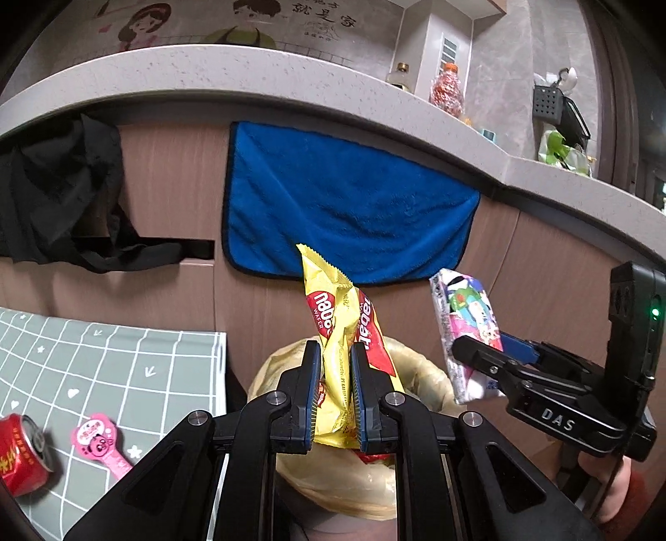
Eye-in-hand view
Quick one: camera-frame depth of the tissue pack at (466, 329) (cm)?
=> 16.6 cm
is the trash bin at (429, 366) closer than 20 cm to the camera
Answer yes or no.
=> No
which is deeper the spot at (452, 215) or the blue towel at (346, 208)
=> The spot at (452, 215)
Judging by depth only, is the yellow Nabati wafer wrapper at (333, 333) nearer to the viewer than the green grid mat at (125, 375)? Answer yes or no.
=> Yes
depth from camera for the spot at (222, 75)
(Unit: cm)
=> 16.3 cm
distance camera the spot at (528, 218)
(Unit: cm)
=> 30.7 cm
